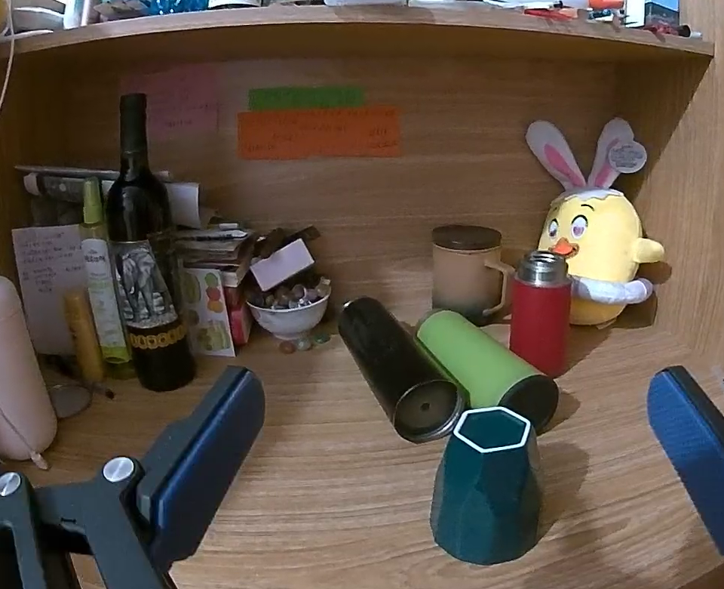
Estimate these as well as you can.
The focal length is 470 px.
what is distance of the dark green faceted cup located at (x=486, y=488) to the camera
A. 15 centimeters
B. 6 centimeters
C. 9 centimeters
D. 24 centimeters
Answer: D
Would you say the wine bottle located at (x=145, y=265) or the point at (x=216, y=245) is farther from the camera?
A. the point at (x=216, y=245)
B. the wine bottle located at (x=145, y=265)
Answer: A
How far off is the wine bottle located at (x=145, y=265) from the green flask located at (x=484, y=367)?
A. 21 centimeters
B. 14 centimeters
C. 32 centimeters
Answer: C
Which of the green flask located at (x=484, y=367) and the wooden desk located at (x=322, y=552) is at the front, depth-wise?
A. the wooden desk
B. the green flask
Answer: A
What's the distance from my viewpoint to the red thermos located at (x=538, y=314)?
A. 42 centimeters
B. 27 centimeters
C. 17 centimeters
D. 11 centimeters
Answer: A
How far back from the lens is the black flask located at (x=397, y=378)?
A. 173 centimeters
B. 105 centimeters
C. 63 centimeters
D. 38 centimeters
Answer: D
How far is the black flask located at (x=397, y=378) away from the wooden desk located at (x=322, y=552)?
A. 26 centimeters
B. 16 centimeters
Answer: B
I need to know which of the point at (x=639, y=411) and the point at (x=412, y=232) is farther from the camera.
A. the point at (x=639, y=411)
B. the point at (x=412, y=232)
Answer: B
